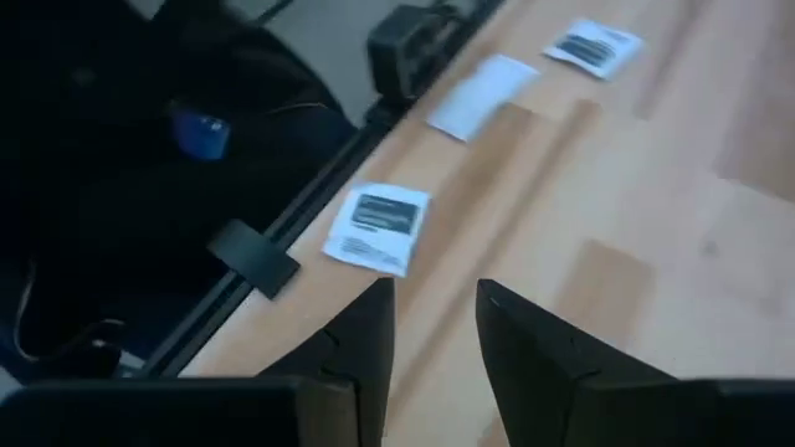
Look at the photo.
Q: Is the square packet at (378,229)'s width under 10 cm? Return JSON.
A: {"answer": true}
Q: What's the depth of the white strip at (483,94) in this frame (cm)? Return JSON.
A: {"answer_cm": 28.8}
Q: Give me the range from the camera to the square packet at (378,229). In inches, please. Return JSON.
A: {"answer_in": 9.5}
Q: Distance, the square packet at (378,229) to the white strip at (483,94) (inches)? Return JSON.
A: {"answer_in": 5.1}
